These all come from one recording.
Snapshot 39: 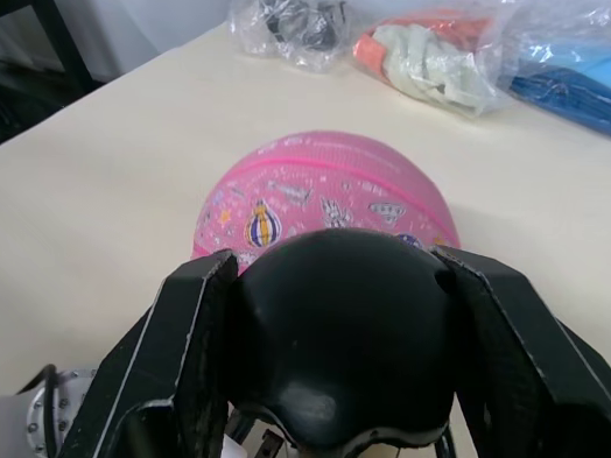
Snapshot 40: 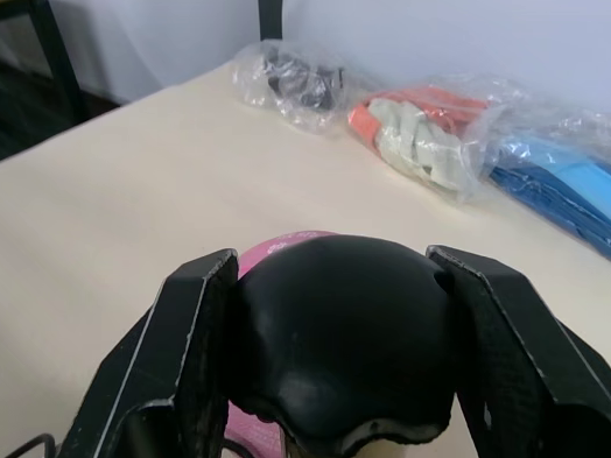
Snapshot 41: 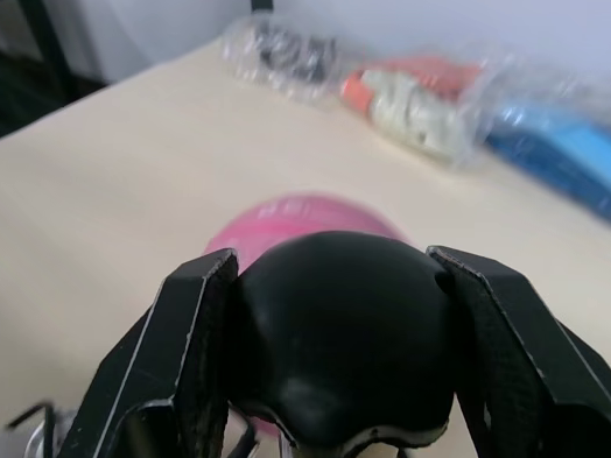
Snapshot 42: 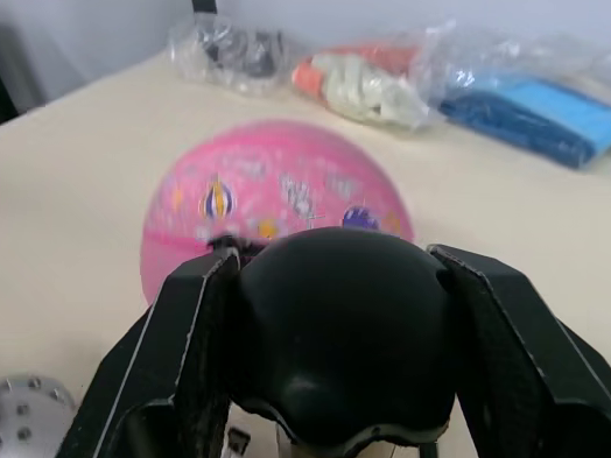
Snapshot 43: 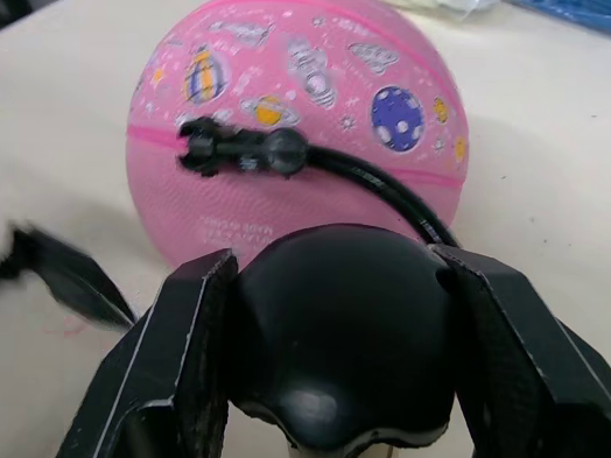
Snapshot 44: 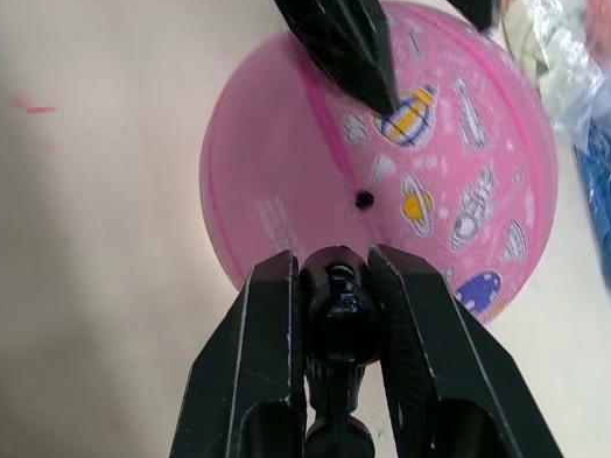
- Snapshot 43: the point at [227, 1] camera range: 19.8 cm.
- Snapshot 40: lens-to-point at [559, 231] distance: 54.5 cm.
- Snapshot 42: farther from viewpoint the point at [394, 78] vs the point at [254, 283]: The point at [394, 78].
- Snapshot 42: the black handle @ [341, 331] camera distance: 7.1 cm.
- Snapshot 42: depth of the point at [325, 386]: 6.7 cm.
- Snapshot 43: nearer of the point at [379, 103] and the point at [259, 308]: The point at [259, 308].
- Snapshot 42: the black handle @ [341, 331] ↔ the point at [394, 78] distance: 56.2 cm.
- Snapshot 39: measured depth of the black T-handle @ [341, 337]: 7.1 cm.
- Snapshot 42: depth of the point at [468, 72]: 57.9 cm.
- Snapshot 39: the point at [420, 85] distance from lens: 56.2 cm.
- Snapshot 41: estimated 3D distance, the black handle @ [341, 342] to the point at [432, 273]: 2.5 cm.
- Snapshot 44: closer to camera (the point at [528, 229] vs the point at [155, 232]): The point at [528, 229].
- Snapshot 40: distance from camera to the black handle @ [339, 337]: 7.0 cm.
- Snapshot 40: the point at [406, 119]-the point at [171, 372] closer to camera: The point at [171, 372].
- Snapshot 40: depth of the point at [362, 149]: 67.6 cm.
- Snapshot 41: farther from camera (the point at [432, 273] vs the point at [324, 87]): The point at [324, 87].
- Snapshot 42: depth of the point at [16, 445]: 21.7 cm.
